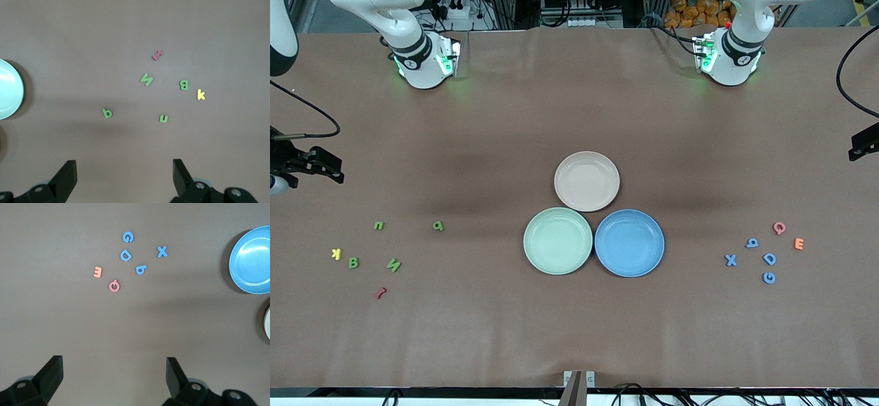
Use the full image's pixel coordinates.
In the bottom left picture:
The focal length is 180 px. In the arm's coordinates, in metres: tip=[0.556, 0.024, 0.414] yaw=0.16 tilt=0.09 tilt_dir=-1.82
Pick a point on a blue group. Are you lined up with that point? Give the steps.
Blue group: pixel (122, 255)
Spot straight below the gripper: (127, 295)
Gap right in the picture ≈ -0.013 m
Gap up in the picture ≈ 0.127 m
Picture right, in the arm's axes = (cos(yaw), sin(yaw)) = (cos(0.16), sin(0.16)) = (0.987, 0.159)
Picture up, in the arm's axes = (-sin(yaw), cos(yaw)) = (-0.159, 0.987)
Move = gap right × picture right + gap up × picture up = -0.013 × (0.987, 0.159) + 0.127 × (-0.159, 0.987) = (-0.033, 0.123) m
New position = tip + move = (0.556, 0.024) + (-0.033, 0.123) = (0.523, 0.147) m
Distance to move = √((-0.033)² + 0.123²) = 0.127 m
Lined up (within 0.02 m)? 0.127 ≥ 0.02, so no
